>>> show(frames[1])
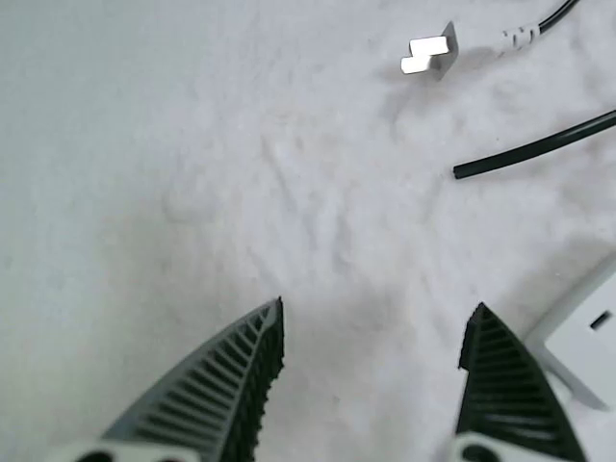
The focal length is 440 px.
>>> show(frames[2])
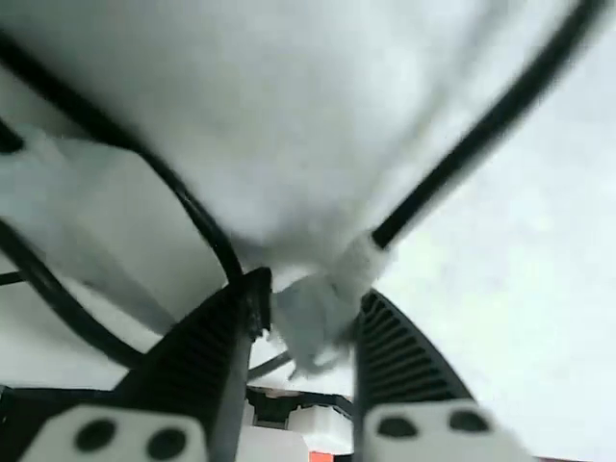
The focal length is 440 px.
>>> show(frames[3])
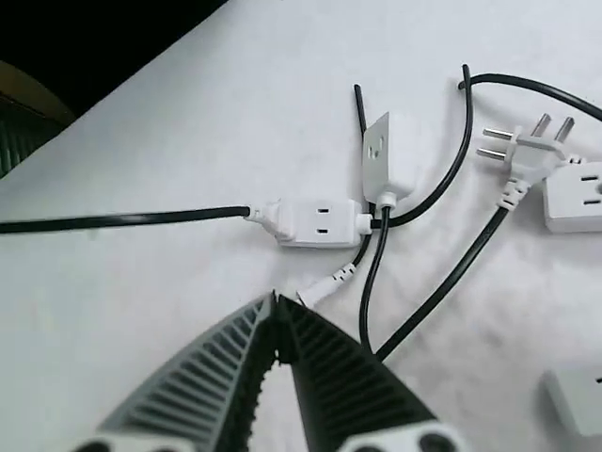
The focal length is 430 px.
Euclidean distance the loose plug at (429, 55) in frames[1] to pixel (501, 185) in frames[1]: 2.0 inches
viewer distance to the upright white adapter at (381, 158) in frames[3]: 8.9 inches
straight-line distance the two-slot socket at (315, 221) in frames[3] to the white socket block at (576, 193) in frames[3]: 4.8 inches
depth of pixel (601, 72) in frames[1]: 5.8 inches
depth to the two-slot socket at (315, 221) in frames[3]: 8.9 inches
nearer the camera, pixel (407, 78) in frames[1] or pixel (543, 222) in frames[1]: Pixel (543, 222) in frames[1]
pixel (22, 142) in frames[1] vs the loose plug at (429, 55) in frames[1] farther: Pixel (22, 142) in frames[1]
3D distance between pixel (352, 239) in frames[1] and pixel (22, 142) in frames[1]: 6.5 inches
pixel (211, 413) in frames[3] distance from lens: 3.4 inches
